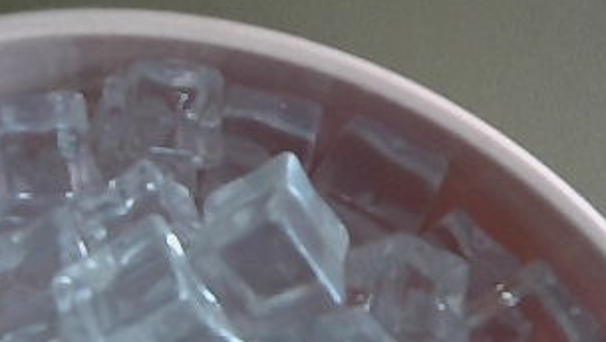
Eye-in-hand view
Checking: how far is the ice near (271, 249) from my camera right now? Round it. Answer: That's 16 centimetres.
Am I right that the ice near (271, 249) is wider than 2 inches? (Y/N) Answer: N.
